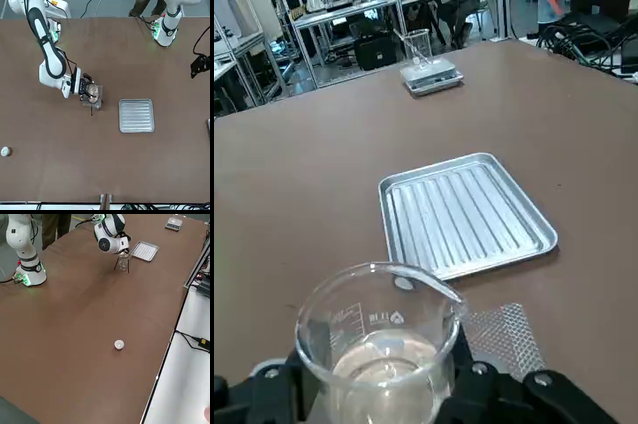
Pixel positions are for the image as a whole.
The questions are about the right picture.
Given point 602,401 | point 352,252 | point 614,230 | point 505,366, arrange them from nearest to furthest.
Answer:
point 505,366, point 602,401, point 614,230, point 352,252

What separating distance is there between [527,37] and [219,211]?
1.170 metres

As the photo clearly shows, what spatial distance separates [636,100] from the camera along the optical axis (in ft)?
2.193

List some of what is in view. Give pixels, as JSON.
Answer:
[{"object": "clear glass beaker", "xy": [378, 327]}, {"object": "square grey wire-mesh net", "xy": [503, 335]}]

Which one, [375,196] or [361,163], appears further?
[361,163]

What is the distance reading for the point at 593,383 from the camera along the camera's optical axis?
11.11 inches

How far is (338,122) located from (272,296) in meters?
0.590

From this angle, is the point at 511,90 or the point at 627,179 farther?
the point at 511,90

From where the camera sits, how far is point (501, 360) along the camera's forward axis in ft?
0.611

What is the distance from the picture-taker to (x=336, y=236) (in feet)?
1.648

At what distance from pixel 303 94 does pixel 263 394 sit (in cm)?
130.0

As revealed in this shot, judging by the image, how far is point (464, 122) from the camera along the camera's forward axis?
0.742 meters

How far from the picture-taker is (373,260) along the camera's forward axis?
0.446 meters

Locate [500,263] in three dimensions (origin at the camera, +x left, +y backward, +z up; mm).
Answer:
(-83, -387, -58)

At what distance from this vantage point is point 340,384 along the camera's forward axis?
0.111 metres

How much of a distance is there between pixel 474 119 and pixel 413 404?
0.685m

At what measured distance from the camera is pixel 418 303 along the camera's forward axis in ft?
0.511

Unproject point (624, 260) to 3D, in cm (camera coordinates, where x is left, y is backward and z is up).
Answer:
(-21.2, -37.5, -5.1)
